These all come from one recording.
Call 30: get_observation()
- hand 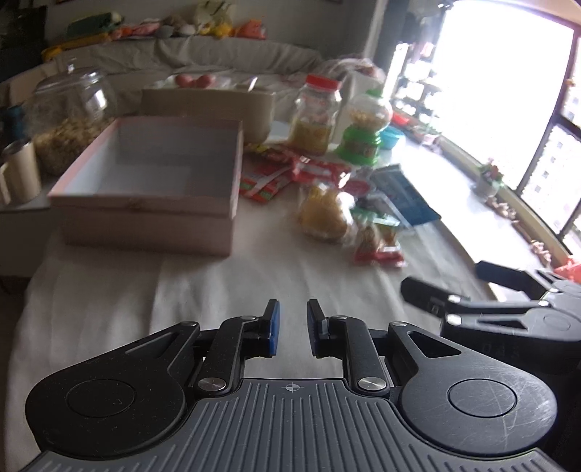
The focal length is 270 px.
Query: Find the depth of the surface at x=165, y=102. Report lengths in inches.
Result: About 14.0 inches
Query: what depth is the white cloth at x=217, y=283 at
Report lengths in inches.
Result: About 9.3 inches
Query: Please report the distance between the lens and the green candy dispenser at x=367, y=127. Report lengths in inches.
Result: About 18.3 inches
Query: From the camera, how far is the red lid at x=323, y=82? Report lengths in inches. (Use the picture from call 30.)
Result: About 16.2 inches
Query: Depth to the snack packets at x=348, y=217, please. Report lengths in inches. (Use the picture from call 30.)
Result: About 12.2 inches
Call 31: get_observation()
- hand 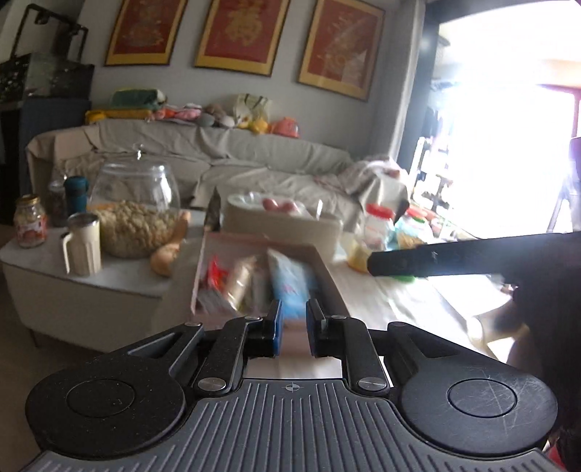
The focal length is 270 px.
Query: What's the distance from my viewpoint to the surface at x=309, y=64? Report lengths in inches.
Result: About 80.0 inches
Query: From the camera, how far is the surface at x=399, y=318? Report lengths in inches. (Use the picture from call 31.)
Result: About 18.2 inches
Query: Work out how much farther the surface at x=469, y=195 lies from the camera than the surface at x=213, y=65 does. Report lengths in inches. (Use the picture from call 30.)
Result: About 16.4 inches
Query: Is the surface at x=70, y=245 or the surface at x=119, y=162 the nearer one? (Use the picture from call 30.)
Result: The surface at x=70, y=245
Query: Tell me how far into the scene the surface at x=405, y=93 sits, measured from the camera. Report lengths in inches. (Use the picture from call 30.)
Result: About 125.4 inches
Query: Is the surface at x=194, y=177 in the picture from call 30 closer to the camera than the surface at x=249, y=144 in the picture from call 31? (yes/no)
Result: Yes
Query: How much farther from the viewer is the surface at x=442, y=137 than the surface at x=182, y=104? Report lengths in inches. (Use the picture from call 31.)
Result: About 28.3 inches
